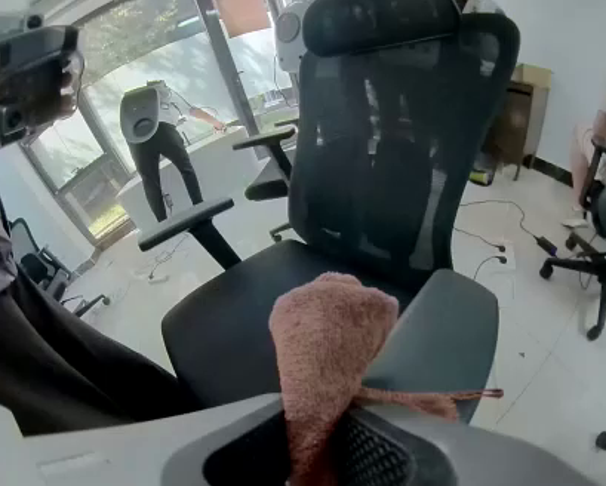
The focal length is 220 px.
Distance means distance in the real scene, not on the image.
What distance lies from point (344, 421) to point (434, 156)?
0.418m

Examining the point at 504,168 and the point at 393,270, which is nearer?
the point at 393,270

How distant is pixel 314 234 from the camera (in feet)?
2.090

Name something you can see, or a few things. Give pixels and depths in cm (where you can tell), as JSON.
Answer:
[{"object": "armrest", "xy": [451, 337]}, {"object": "cloth", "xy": [328, 334], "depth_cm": 8.7}]

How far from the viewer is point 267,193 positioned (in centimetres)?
101.6

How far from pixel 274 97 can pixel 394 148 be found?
3140 millimetres

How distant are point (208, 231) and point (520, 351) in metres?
1.132

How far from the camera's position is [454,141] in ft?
1.058

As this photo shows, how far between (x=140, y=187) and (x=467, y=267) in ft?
8.629

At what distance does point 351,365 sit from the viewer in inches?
3.23

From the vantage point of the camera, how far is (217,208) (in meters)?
0.537

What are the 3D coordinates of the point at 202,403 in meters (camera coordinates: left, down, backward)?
(0.172, 0.258, -0.294)

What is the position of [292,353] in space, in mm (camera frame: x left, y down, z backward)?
(5, 47, -88)

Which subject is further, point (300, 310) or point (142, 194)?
point (142, 194)

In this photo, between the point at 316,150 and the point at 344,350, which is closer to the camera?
the point at 344,350

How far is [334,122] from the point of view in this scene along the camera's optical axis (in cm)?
52.0

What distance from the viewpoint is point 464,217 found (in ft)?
3.908

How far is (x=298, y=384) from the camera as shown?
0.079 m
